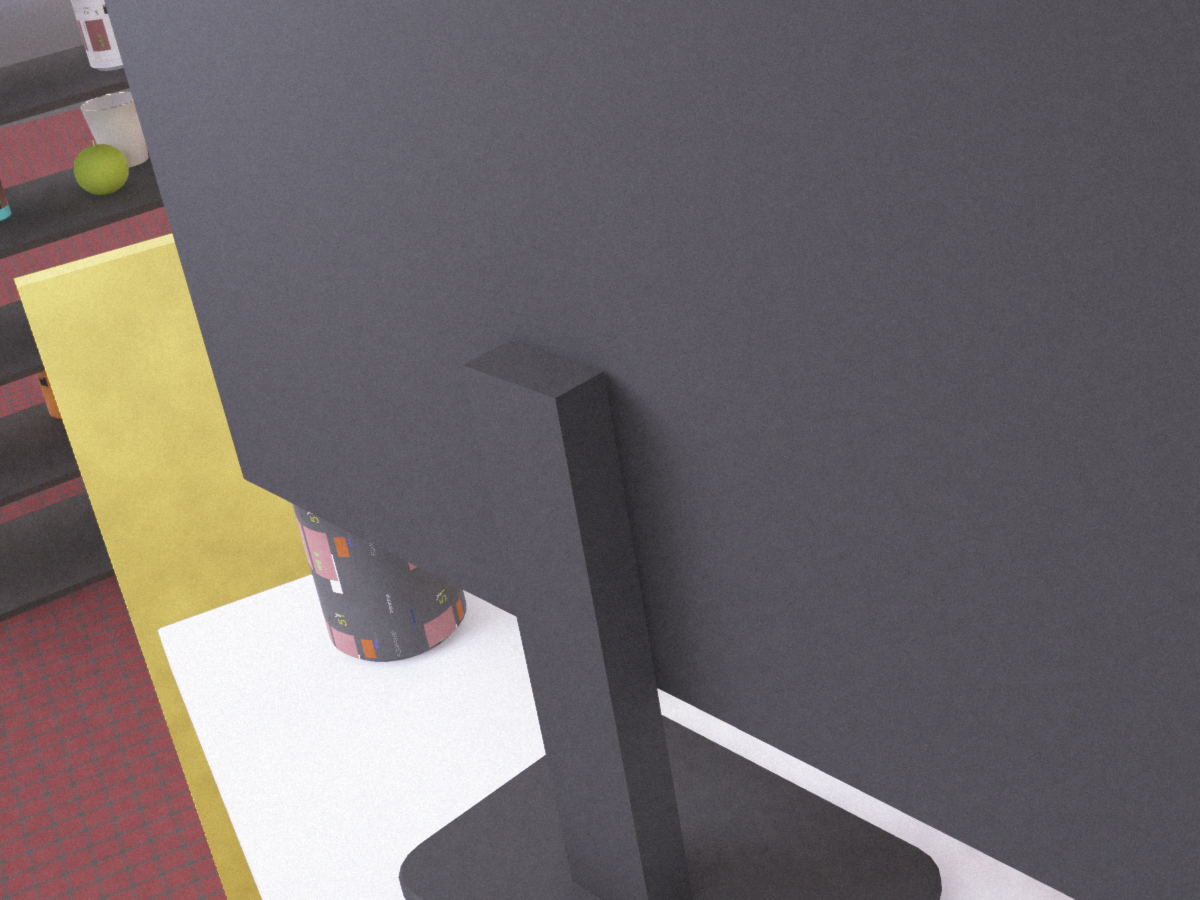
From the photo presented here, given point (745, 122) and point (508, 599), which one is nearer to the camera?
point (745, 122)

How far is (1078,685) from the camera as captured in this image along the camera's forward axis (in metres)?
0.527

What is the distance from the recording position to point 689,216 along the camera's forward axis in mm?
567

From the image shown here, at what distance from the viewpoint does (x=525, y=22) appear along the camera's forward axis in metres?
0.586

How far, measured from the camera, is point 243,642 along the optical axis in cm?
103.2

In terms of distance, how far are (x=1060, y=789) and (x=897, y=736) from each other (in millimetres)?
69

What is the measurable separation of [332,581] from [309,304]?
8.81 inches

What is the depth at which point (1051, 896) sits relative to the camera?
0.750 m

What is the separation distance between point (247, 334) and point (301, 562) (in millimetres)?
524

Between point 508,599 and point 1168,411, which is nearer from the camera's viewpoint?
point 1168,411

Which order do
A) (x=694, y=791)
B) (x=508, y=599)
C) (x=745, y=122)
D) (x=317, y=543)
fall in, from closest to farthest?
1. (x=745, y=122)
2. (x=508, y=599)
3. (x=694, y=791)
4. (x=317, y=543)

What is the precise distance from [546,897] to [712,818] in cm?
9.0

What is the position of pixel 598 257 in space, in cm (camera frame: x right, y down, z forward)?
(-0.1, -7.0, 61.3)

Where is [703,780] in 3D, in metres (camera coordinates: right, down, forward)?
(0.051, 0.164, 0.839)

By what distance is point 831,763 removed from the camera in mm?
643

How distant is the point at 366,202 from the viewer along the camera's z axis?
2.346 feet

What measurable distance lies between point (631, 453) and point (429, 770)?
1.027 feet

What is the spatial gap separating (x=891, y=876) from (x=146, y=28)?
0.520 meters

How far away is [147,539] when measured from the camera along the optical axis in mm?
1293

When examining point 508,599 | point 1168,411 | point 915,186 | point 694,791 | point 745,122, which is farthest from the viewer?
point 694,791

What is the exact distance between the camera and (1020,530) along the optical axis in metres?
0.517

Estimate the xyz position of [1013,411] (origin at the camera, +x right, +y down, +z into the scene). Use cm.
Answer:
(12.2, -1.1, 49.8)

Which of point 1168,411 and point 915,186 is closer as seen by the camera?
point 1168,411
